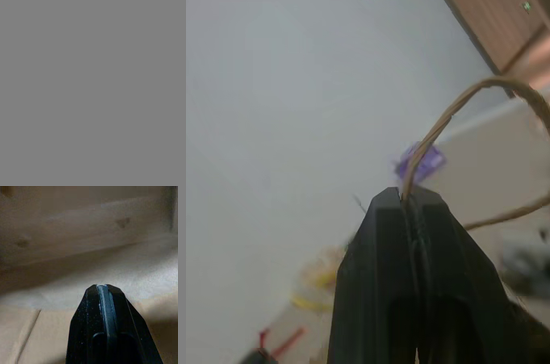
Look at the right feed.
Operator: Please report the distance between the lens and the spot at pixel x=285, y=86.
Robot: 33 in
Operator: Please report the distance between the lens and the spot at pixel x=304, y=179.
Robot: 32 in
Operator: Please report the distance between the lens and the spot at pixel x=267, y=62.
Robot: 33 in
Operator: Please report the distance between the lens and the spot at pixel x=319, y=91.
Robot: 35 in
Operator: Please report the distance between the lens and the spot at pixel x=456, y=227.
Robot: 3 in
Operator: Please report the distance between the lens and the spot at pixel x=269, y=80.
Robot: 33 in
